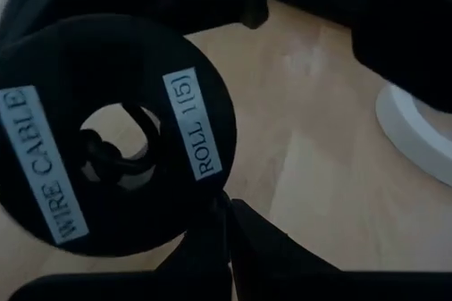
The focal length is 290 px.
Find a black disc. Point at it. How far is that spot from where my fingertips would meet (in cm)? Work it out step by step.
Where the fingertips would meet: pixel (229, 213), depth ~ 11.0 cm
Black disc: pixel (100, 61), depth ~ 7.9 cm
Ahead = object depth - fingertip depth = 7.9 - 11.0 = -3.1 cm
Right of the fingertips ~ -3.8 cm
Down from the fingertips ~ -4.7 cm
Straight-line distance = sqrt(ahead**2 + right**2 + down**2) = sqrt((-3.1)**2 + (-3.8)**2 + (-4.7)**2) = 6.8 cm
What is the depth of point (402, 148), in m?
0.212
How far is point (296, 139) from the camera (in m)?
0.207
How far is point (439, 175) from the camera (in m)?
0.196
